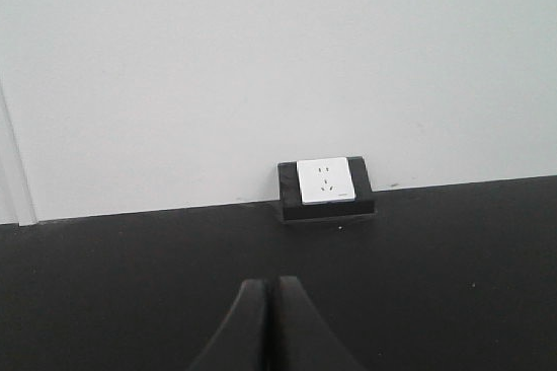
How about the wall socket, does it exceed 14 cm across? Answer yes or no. No.
